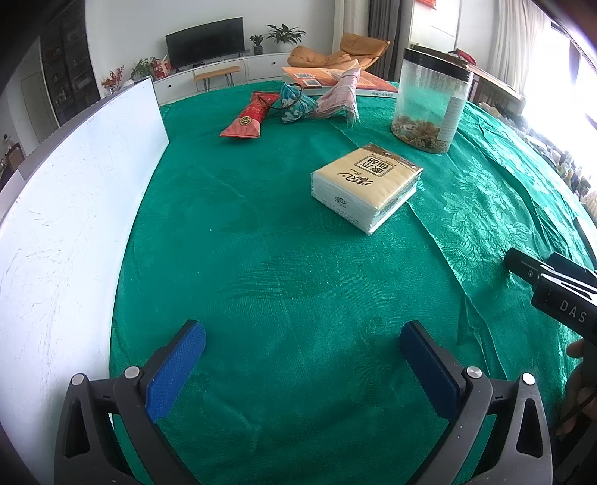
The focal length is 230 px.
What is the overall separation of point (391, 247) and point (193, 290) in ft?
0.42

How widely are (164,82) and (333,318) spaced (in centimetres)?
289.6

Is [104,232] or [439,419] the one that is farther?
[104,232]

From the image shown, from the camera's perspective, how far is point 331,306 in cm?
12.1

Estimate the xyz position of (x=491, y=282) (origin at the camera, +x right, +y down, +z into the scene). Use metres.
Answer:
(0.139, 0.019, 0.125)

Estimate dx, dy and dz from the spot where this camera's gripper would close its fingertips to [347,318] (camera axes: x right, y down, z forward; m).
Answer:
(0.025, -0.003, -0.014)

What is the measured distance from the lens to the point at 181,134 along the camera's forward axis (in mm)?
251

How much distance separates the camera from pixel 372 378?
9.8cm

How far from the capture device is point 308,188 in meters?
0.18

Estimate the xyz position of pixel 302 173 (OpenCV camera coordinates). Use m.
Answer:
(0.001, -0.072, 0.187)

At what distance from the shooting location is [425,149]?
22.4 centimetres

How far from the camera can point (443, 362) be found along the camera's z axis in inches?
2.72

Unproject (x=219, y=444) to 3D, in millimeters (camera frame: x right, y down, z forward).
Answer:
(-39, 89, 78)

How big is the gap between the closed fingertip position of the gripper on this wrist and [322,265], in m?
0.03

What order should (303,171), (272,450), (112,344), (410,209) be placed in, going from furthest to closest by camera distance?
(303,171) > (410,209) > (112,344) > (272,450)

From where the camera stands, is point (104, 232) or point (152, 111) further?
point (152, 111)

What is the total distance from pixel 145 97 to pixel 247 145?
0.14 m

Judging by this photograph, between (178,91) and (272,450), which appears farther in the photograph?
(178,91)

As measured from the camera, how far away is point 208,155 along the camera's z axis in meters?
0.21

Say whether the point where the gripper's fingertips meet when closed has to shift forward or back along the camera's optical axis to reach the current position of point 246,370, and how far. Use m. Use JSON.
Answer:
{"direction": "back", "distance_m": 0.030}

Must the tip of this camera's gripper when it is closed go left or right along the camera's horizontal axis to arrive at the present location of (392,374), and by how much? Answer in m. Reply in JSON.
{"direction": "right", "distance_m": 0.046}

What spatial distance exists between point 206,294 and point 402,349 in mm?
111

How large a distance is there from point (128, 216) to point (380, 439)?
229 millimetres

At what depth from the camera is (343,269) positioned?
0.13m

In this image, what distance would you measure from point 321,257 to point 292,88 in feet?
0.74

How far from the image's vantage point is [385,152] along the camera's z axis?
0.17 metres

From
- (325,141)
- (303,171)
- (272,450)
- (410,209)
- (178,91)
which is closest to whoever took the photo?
(272,450)
